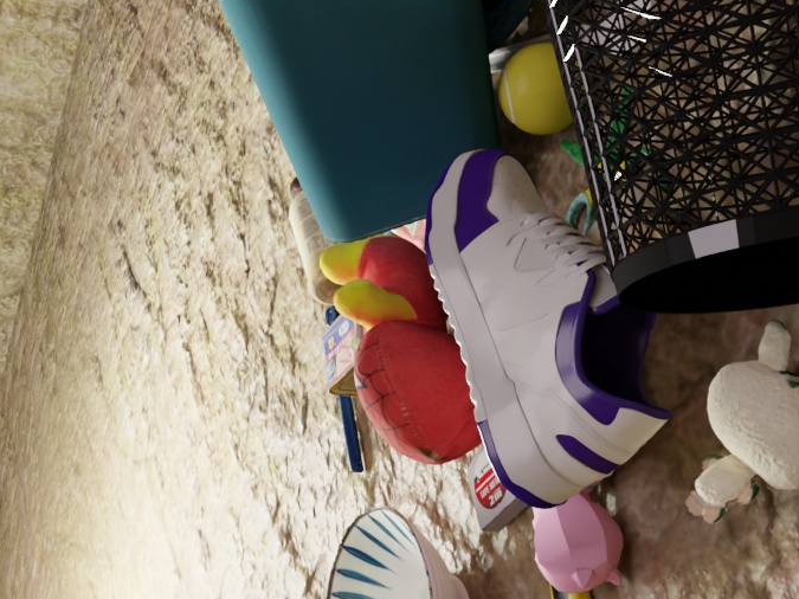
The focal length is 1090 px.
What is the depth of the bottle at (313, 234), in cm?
113.0
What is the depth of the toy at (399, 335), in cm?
87.0
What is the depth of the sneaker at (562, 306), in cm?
64.7
